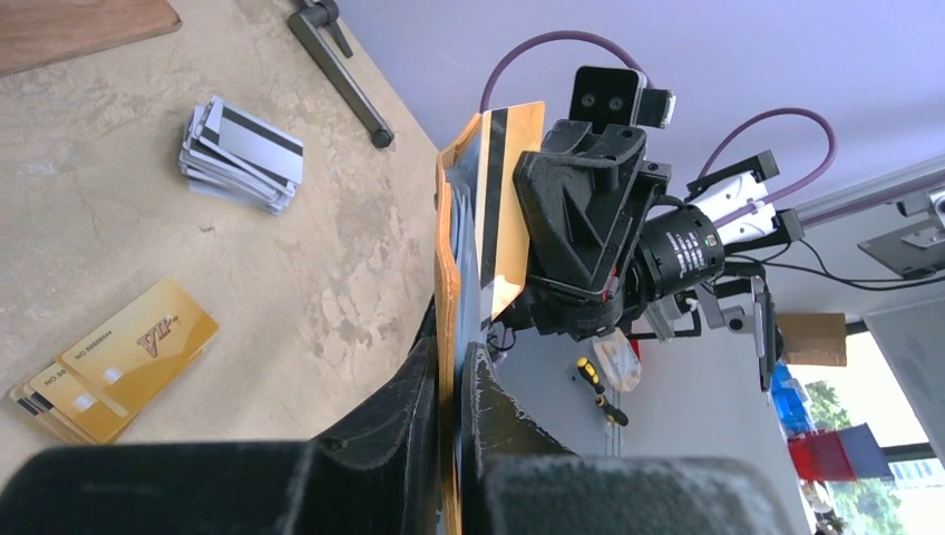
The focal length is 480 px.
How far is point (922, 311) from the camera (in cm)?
267.0
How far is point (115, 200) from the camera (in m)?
0.37
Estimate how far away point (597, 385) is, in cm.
96.8
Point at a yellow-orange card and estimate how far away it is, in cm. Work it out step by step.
Location: (133, 356)
Opposite edges: (113, 317), (172, 378)
Size in pixels = sqrt((172 - 113)^2 + (378 - 317)^2) = 85 px
Real size: about 5.5 cm
Depth = focal length * real size / size in pixels = 480 * 5.5 / 85 = 31.1 cm
